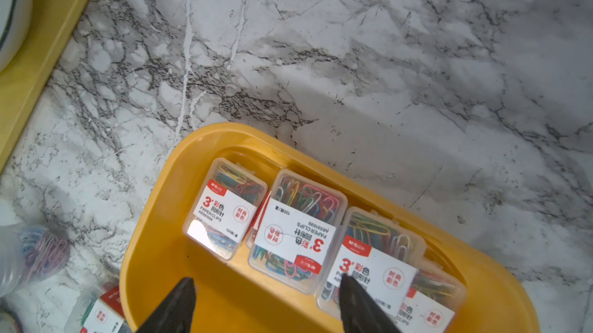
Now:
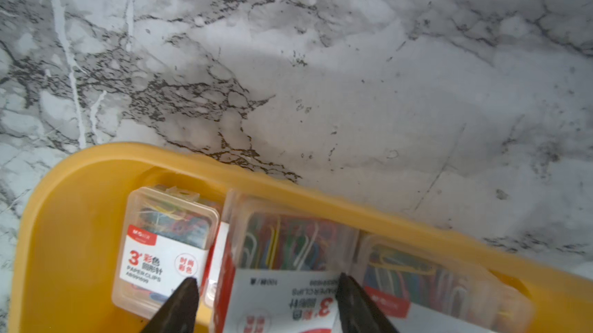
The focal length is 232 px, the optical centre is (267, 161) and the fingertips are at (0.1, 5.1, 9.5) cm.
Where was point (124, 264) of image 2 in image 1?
[199, 205]
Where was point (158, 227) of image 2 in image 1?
[227, 185]
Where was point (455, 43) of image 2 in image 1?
[442, 113]
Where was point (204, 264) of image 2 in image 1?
[252, 216]
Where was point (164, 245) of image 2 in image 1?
[230, 197]
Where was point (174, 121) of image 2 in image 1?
[247, 121]
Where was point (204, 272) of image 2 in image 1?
[251, 222]
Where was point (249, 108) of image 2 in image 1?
[299, 124]
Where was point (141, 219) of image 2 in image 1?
[216, 178]
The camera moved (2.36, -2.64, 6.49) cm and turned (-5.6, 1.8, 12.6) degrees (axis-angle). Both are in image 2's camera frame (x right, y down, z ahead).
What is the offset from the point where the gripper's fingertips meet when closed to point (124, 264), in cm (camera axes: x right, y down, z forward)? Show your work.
Match in image 1: (199, 205)
Lens distortion: small
Corrected for the turn = (199, 205) rotated by (5.6, -1.8, -12.6) degrees = (201, 197)
Parallax in x = 201 - 124 = 77 px
Pixels from centre = 201 - 267 = -66 px
Depth = (focal length * move right - pixels from centre * move ahead) / parallax = (232 * 2.36 - (-66) * 6.49) / 77 = (547.52 - (-428.34)) / 77 = 975.86 / 77 = 12.7 cm
Right of the camera: about -7.8 cm
Down from the camera: about 5.3 cm
Offset = (right, down, depth) - fingertips = (-7.8, 5.3, 12.7) - (0.1, 5.1, 9.5) = (-7.9, 0.2, 3.2) cm
Between the fingers? no
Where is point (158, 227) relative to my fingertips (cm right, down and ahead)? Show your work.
Match in image 1: (227, 185)
Lens distortion: small
Corrected for the turn = (227, 185) rotated by (5.6, -1.8, -12.6) degrees = (224, 171)
Parallax in x = 224 - 158 = 66 px
Pixels from centre = 224 - 267 = -43 px
Depth = (focal length * move right - pixels from centre * move ahead) / parallax = (232 * 2.36 - (-43) * 6.49) / 66 = (547.52 - (-279.07)) / 66 = 826.59 / 66 = 12.5 cm
Right of the camera: about -5.9 cm
Down from the camera: about 3.3 cm
Offset = (right, down, depth) - fingertips = (-5.9, 3.3, 12.5) - (0.1, 5.1, 9.5) = (-6.0, -1.8, 3.0) cm
Between the fingers? no
